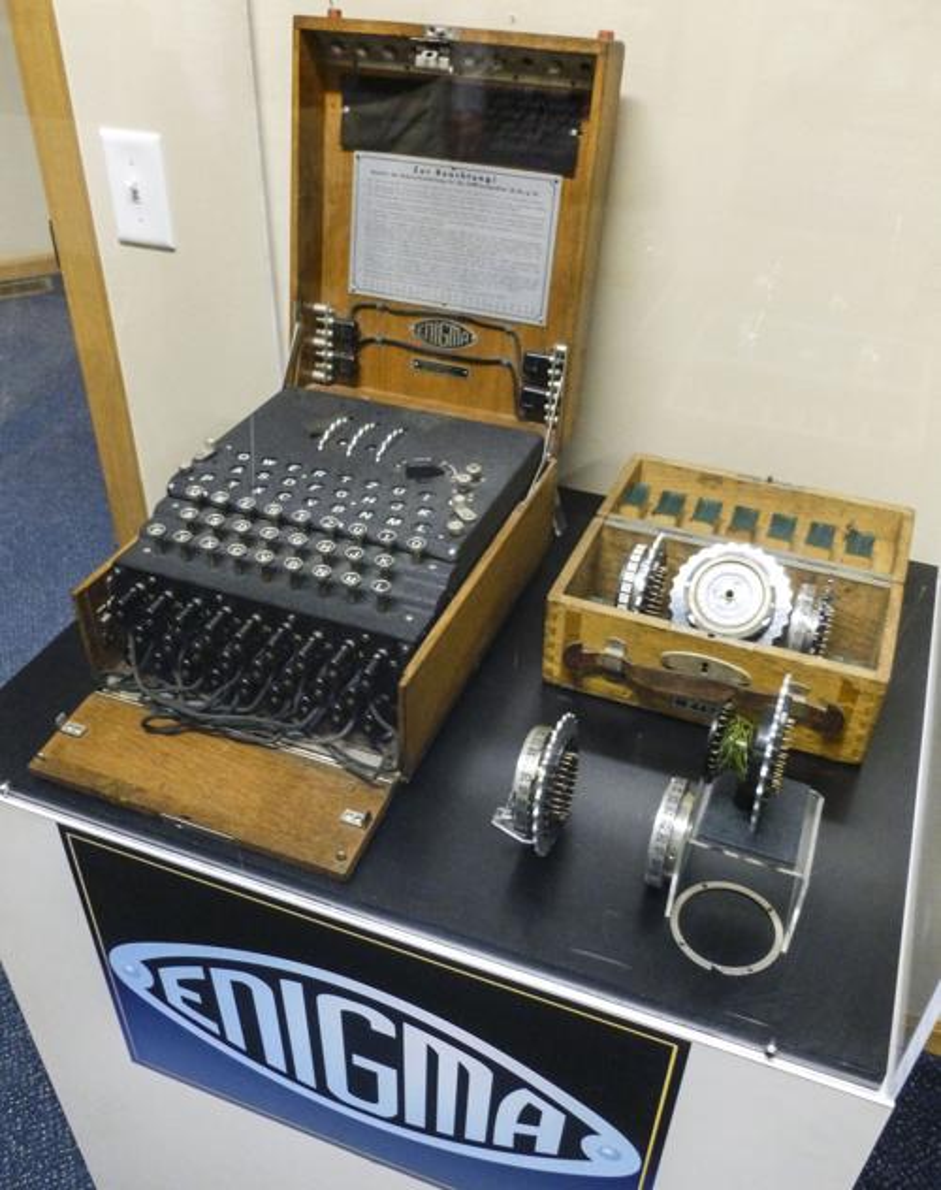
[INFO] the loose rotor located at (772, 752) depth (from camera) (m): 0.96
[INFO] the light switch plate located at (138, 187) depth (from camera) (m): 1.44
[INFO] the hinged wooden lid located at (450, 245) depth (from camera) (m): 1.25
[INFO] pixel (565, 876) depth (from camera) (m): 1.00
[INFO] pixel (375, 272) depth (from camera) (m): 1.28
